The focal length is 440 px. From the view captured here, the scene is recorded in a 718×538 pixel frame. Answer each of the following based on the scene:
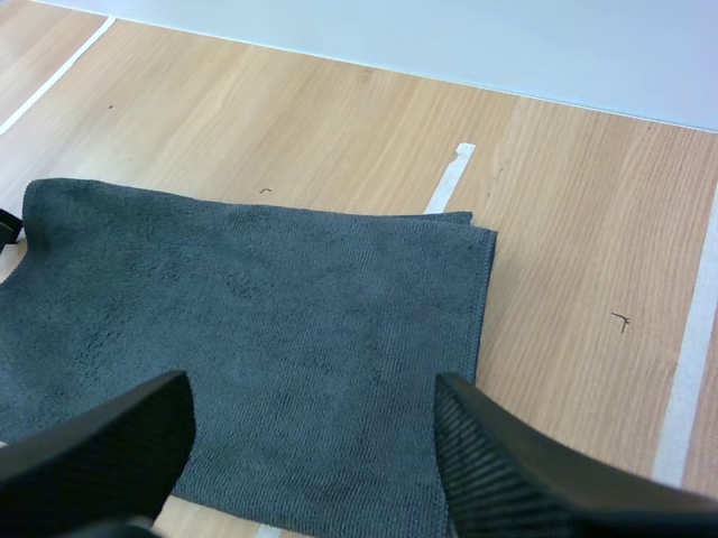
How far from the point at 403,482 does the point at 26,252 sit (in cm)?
32.7

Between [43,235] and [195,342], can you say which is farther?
[43,235]

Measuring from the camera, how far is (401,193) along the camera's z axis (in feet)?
1.022

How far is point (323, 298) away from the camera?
27.2cm

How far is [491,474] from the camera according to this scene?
0.076 metres

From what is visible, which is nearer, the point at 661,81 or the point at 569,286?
the point at 569,286

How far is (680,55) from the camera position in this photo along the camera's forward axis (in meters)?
0.292

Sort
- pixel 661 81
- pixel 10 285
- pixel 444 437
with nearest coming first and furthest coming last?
pixel 444 437
pixel 661 81
pixel 10 285

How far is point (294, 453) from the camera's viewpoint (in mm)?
236

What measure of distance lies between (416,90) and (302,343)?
228 millimetres

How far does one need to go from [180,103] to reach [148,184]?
0.093 meters

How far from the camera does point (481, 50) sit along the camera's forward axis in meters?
0.340

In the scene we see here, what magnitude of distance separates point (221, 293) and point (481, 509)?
0.241m

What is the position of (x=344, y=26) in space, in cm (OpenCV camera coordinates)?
(-1.7, -22.1, 38.6)

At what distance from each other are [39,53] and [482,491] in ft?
2.081

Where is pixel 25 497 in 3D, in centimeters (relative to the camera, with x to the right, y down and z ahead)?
(-4.7, 3.2, 6.1)

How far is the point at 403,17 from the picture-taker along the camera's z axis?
1.212 feet

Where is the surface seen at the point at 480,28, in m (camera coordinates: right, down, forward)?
(0.093, -0.195, 0.344)

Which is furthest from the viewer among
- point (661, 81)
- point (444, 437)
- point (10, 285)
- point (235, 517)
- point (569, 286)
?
point (10, 285)

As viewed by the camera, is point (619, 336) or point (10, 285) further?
point (10, 285)

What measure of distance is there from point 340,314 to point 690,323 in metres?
0.196

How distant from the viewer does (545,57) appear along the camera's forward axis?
322 millimetres

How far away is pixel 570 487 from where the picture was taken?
0.059m
